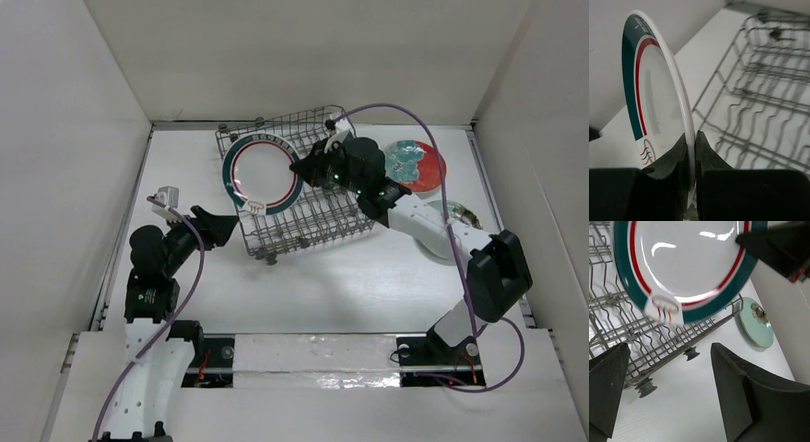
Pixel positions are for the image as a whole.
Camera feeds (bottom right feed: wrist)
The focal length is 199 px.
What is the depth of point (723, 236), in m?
0.242
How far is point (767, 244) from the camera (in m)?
0.249
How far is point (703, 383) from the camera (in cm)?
47.3
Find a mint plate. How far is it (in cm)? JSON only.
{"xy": [756, 324], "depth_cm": 73.1}
